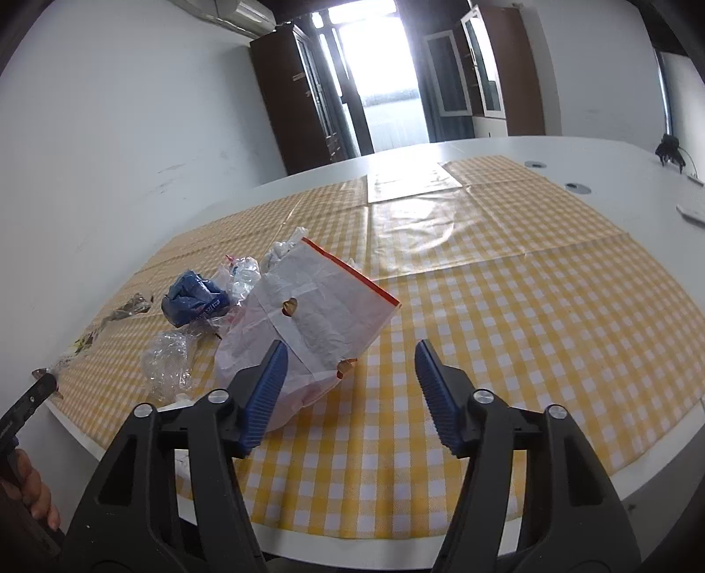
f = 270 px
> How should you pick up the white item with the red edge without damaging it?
Pinch it gently, away from the holes, and lift slowly
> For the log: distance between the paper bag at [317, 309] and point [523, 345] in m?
0.169
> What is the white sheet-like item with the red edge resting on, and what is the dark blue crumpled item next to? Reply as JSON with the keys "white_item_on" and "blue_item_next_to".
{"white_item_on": "yellow and white checkered tablecloth", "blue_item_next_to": "crumpled clear plastic"}
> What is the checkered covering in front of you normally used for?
Protecting and decorating a table
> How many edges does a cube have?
A cube has 12 edges.
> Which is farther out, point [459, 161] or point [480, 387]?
point [459, 161]
